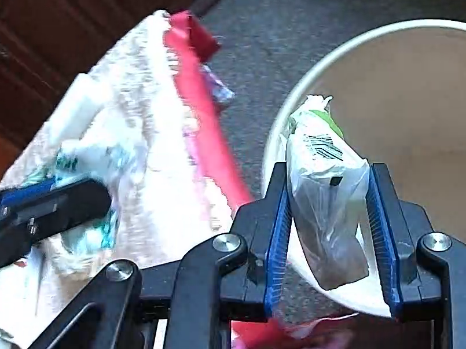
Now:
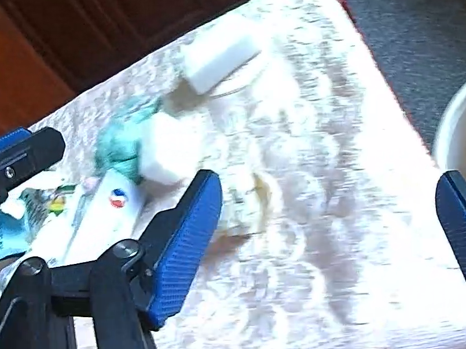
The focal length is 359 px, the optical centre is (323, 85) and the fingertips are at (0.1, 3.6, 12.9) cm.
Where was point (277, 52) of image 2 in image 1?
[115, 102]
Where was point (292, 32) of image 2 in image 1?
[123, 80]
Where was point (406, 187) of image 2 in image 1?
[173, 226]
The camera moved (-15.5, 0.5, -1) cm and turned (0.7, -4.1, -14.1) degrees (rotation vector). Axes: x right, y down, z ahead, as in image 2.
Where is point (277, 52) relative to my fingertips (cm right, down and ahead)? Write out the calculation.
In image 1: (115, 102)
Lens distortion: too large to triangulate
Estimated depth ≈ 36.9 cm
Right of the camera = (x - centre x) · depth / focal length = (277 - 323) · 36.9 / 359 = -4.7 cm
Down from the camera = (y - centre y) · depth / focal length = (52 - 85) · 36.9 / 359 = -3.4 cm
From the fingertips = (right, down, depth) - fingertips = (-4.7, -3.4, 36.9) - (0.1, 3.6, 12.9) = (-4.8, -7.0, 24.0) cm
Between the fingers? no
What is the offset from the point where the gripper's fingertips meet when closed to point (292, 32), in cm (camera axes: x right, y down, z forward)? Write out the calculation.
In image 1: (123, 80)
Lens distortion: too large to triangulate
Estimated depth ≈ 38.0 cm
Right of the camera = (x - centre x) · depth / focal length = (292 - 323) · 38.0 / 359 = -3.3 cm
Down from the camera = (y - centre y) · depth / focal length = (32 - 85) · 38.0 / 359 = -5.6 cm
From the fingertips = (right, down, depth) - fingertips = (-3.3, -5.6, 38.0) - (0.1, 3.6, 12.9) = (-3.4, -9.2, 25.1) cm
Between the fingers? no
